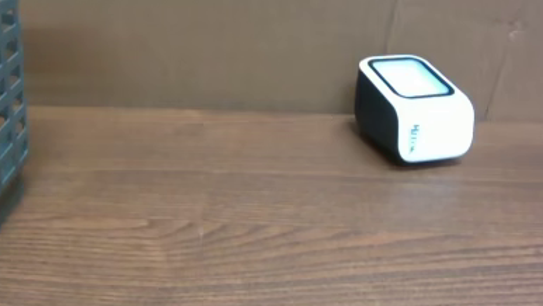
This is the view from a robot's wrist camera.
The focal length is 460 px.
What's the depth of the spot at pixel [396, 207] in this frame in metres? Round it.
About 0.45 m from the camera.

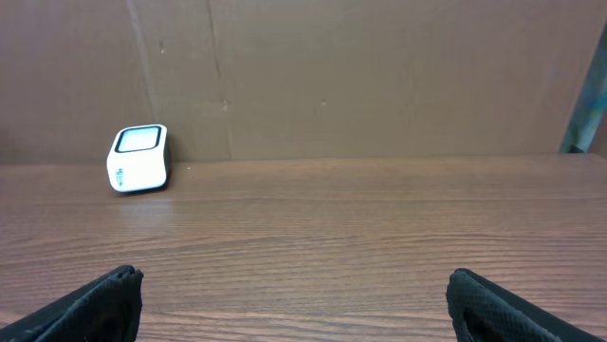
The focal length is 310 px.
What's the depth of the spot at pixel [454, 99] in this frame in metres? Round it.
About 0.58 m from the camera.

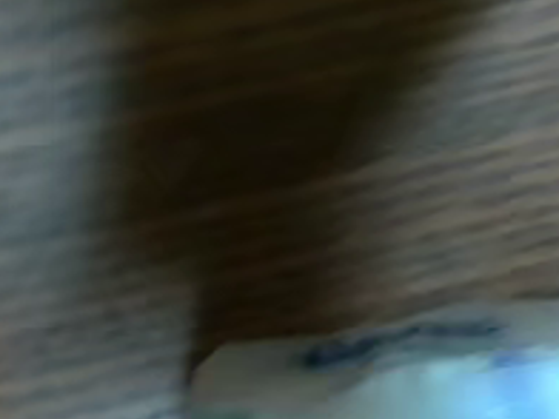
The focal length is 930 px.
What's the depth of the spot at pixel [483, 115] in this frame in metres? Round it.
About 0.12 m from the camera.

